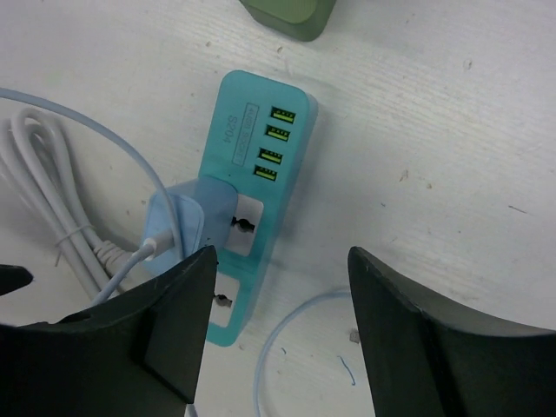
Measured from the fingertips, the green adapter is 111 millimetres away.
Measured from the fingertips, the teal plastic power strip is 72 millimetres away.
